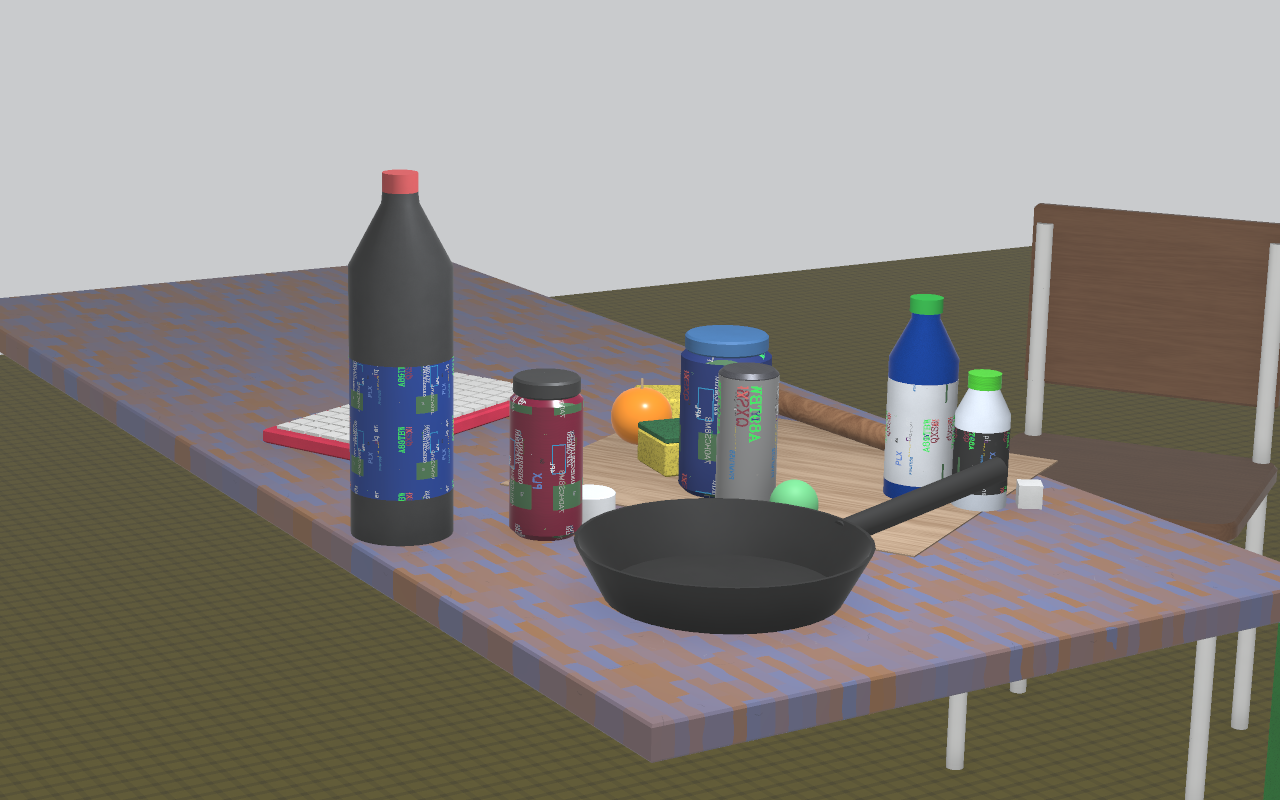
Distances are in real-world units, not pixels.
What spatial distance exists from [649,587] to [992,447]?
1.505 feet

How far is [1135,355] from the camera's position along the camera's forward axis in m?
4.048

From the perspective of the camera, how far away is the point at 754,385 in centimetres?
211.9

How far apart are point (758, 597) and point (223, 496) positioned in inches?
142.21

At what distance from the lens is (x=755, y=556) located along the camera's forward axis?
6.729 feet

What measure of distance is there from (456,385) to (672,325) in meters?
4.544

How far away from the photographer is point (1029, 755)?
3974mm

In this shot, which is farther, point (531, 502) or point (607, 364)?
point (607, 364)

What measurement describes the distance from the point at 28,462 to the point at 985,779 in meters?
2.597

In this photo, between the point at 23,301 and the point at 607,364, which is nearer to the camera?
the point at 607,364

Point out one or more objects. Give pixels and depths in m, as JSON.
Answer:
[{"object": "pan", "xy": [747, 556], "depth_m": 2.051}, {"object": "bottle", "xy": [400, 374], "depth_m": 2.038}]

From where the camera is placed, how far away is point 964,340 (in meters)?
6.970

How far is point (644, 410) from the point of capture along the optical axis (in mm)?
2371

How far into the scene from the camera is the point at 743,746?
13.088ft

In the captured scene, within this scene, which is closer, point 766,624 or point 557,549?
point 766,624

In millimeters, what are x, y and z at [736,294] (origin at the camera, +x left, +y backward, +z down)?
(-296, -7543, -323)

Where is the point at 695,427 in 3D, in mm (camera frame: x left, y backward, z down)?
(-50, -2211, 25)

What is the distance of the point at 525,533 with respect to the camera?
6.865ft
